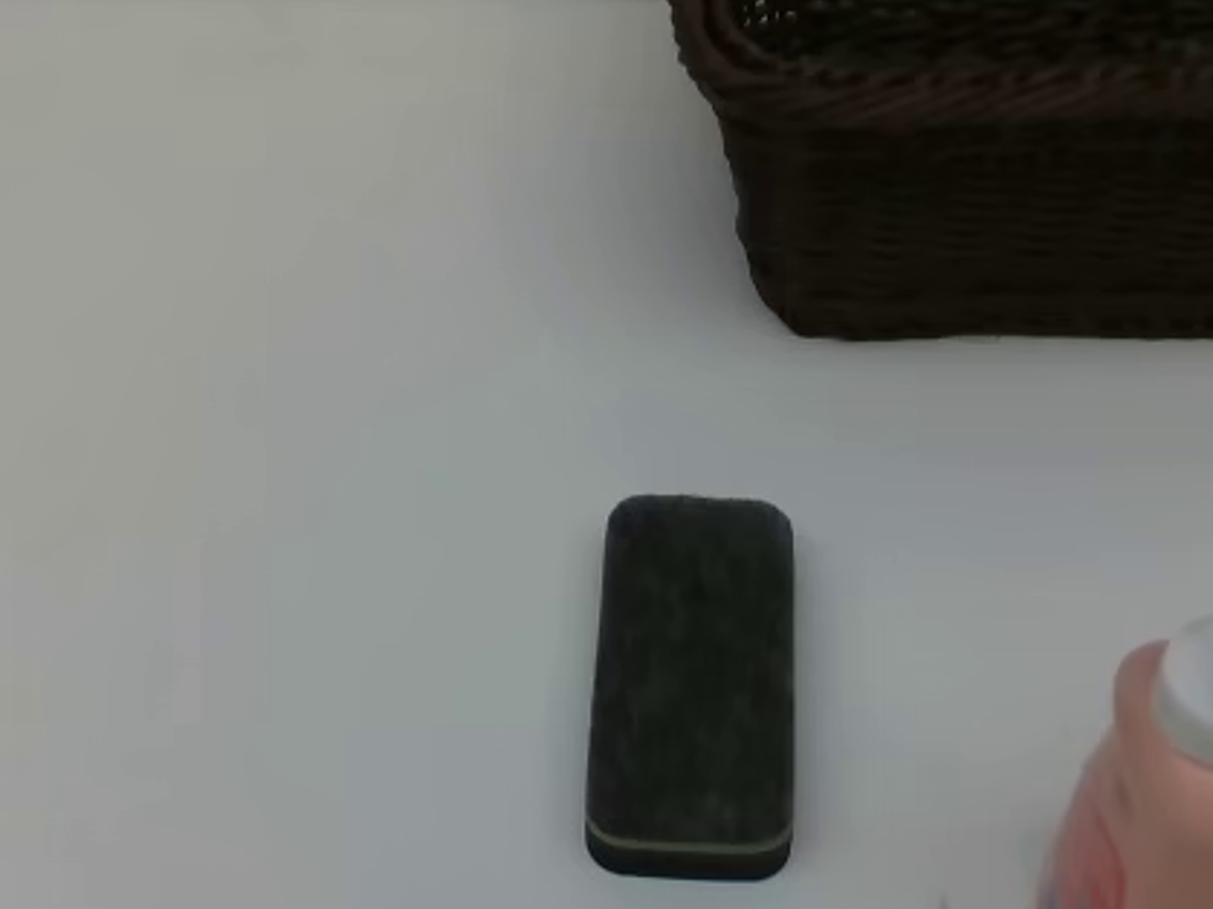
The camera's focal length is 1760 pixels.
Estimate the eraser near <699, 684>'s real width, not how big it looks in the image. Report lengths in inches. Leave out the unit. -> 1.7
So how far away from us is the eraser near <699, 684> in this picture in inches? Leave out the unit. -> 14.9
Quick check: how far is the pink bottle near <1156, 852> from the eraser near <699, 684> in inches? Leave out the unit. -> 4.4
